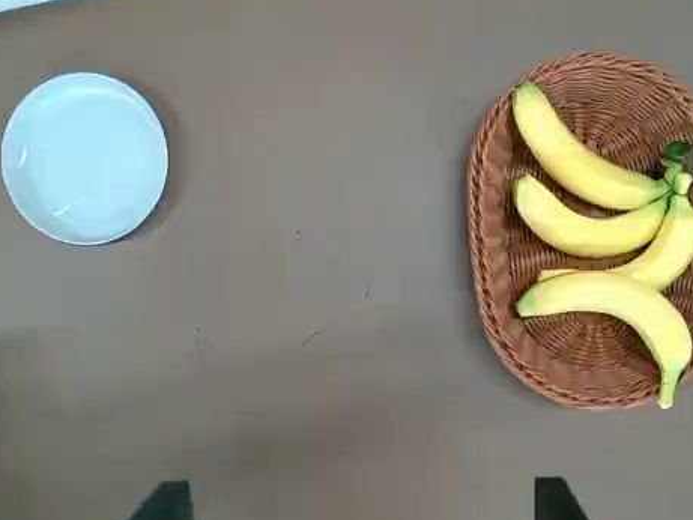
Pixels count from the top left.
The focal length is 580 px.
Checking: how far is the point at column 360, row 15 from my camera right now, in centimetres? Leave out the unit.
64.2
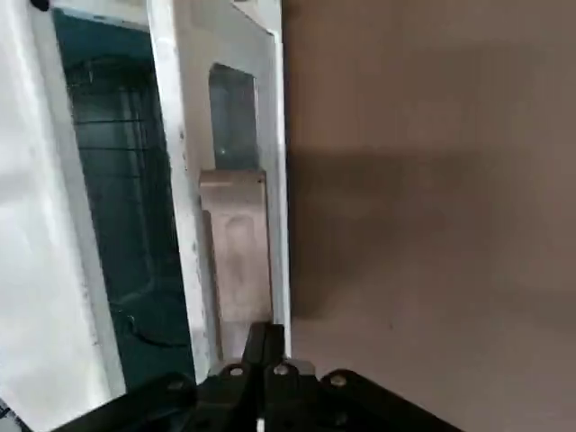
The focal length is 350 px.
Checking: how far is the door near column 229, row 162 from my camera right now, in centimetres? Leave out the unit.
24.2
